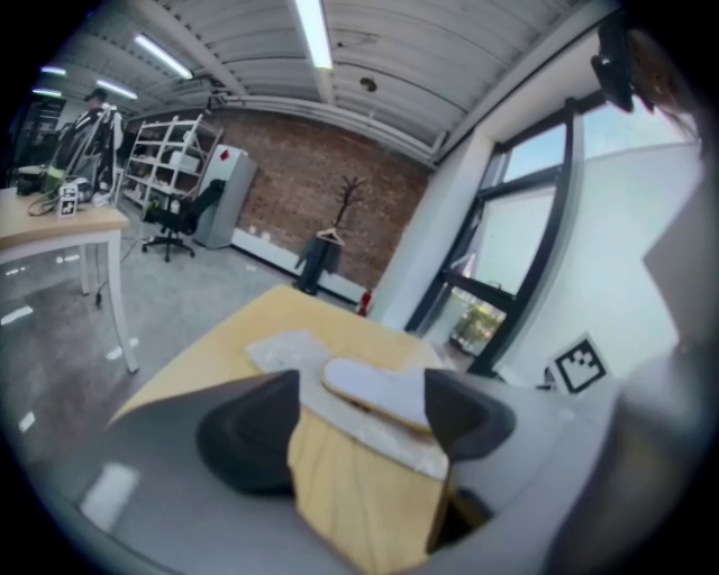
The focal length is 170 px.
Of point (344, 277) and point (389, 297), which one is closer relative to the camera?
point (389, 297)

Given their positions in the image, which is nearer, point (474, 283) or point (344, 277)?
point (474, 283)

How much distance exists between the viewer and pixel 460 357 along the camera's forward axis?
1.14m

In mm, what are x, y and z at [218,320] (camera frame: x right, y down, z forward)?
(-1143, 265, 1105)

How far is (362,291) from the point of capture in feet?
8.87

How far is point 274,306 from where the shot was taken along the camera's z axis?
42.5 centimetres

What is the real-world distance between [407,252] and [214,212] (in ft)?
8.85

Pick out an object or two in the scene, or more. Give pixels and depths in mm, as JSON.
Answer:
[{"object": "slipper", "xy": [376, 391], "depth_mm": 264}]

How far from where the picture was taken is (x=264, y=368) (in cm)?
22.7

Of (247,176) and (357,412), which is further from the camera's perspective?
(247,176)

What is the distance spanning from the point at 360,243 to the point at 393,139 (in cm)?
160.9

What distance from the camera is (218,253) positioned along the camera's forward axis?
2.07m

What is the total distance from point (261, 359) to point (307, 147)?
3105mm

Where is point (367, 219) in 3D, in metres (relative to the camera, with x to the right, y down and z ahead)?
(0.104, -1.037, 2.455)

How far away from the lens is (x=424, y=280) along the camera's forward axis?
1.51 meters

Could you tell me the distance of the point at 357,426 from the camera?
0.21m

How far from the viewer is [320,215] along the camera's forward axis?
8.008 feet

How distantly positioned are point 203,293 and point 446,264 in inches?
89.95
